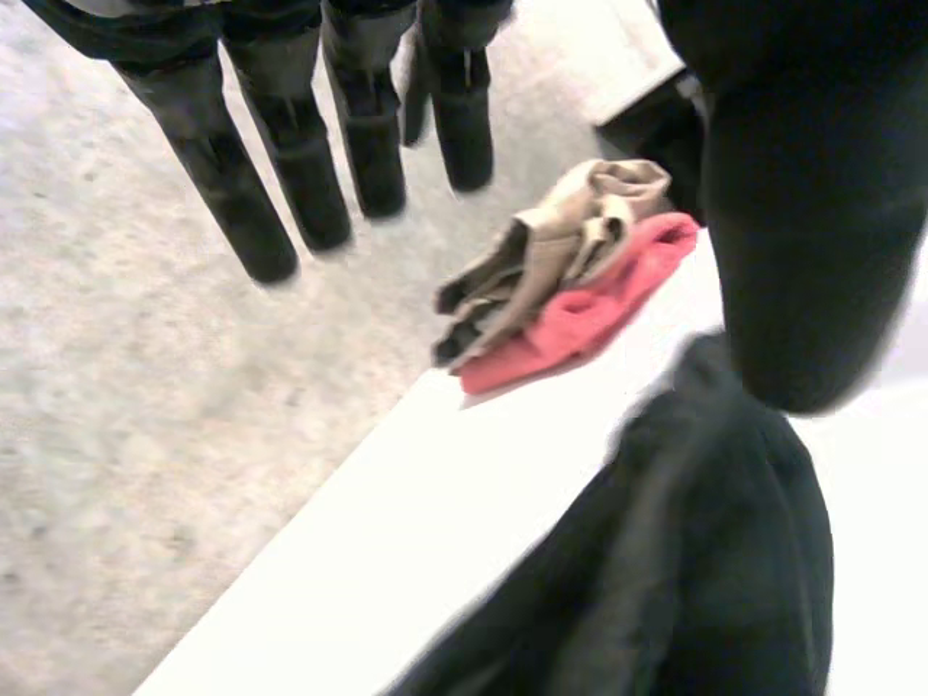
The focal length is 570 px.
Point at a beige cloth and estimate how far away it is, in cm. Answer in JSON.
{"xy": [558, 242], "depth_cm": 45.1}
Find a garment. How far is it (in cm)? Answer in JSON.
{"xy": [585, 315], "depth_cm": 46.1}
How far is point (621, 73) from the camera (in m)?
1.81
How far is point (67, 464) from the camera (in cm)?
54.0
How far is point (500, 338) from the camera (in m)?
0.52
